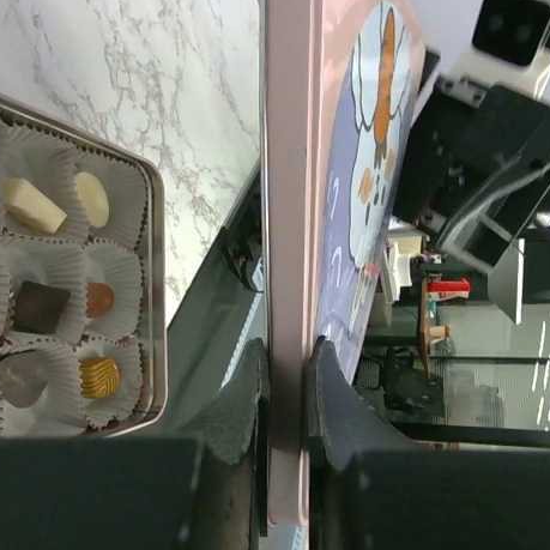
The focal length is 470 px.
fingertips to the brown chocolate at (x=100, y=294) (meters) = 0.22
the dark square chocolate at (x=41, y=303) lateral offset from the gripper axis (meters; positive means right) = -0.15
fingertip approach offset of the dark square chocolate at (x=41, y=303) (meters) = 0.09
